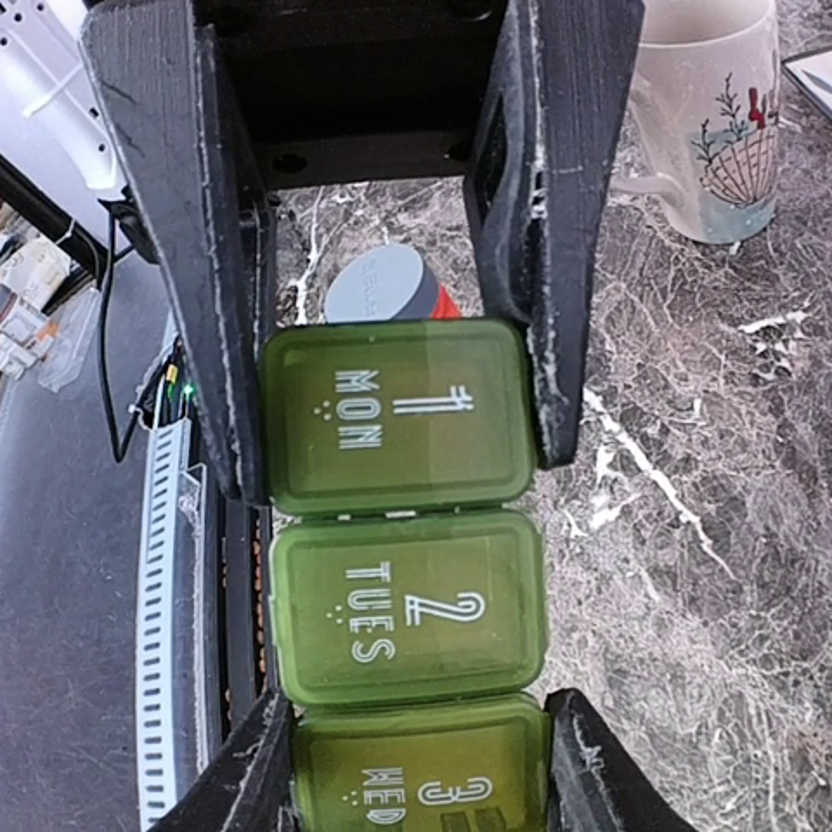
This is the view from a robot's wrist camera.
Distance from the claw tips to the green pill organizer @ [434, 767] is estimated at fourteen millimetres.
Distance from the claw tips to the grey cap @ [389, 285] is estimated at one hundred ninety-four millimetres.
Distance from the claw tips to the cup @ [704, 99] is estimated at two hundred seventy millimetres.
